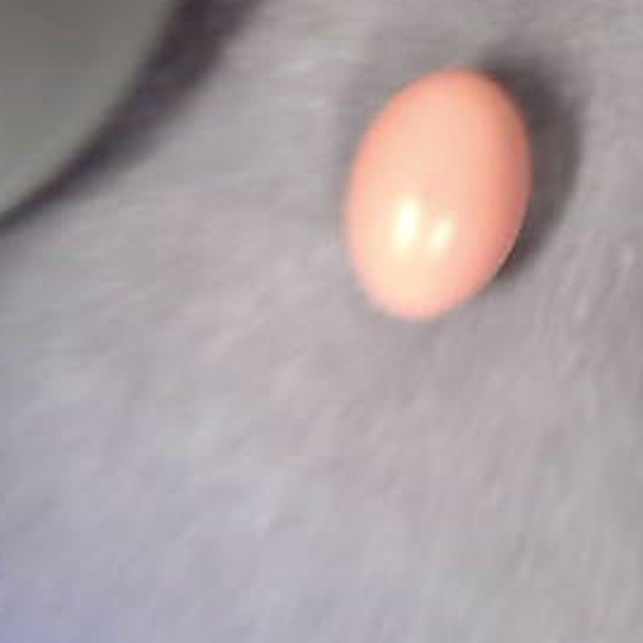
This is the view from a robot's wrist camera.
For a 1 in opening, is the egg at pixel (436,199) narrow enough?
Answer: no
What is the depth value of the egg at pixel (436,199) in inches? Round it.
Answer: It's about 10 in away.
